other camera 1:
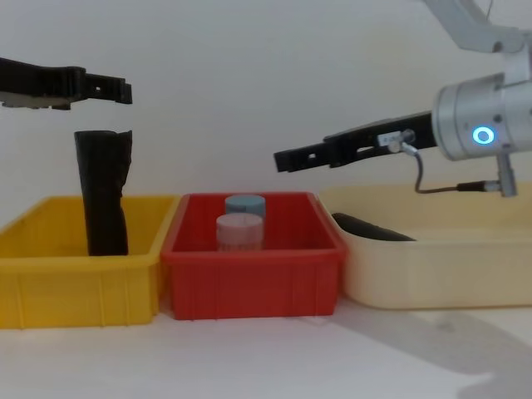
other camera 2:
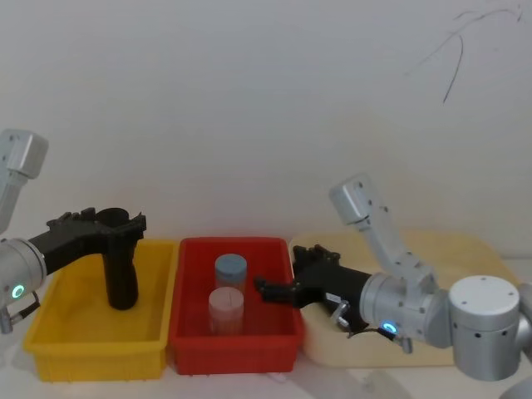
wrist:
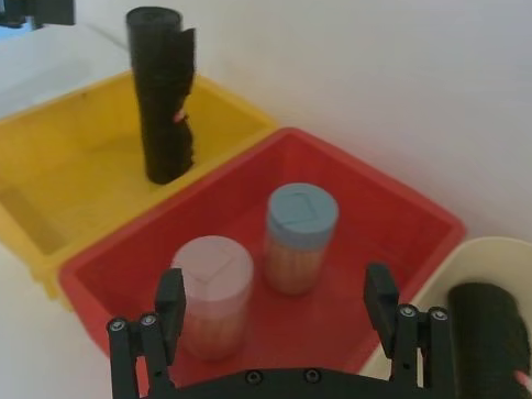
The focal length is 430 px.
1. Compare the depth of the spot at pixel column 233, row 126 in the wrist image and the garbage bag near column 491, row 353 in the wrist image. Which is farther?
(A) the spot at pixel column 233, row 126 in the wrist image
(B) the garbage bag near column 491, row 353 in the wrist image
(A)
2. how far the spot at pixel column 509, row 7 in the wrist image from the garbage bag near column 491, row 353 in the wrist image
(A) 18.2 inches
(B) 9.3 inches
(B)
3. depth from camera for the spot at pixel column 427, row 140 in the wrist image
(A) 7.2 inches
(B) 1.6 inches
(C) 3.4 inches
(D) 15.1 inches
(D)
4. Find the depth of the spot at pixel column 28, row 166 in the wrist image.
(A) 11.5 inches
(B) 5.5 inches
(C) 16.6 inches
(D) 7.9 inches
(C)
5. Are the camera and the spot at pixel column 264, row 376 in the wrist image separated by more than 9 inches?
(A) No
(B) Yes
(A)
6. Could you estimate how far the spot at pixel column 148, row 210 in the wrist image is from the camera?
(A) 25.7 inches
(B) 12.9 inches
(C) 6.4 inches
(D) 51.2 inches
(B)
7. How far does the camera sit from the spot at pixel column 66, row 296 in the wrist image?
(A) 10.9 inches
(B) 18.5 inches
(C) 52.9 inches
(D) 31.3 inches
(A)
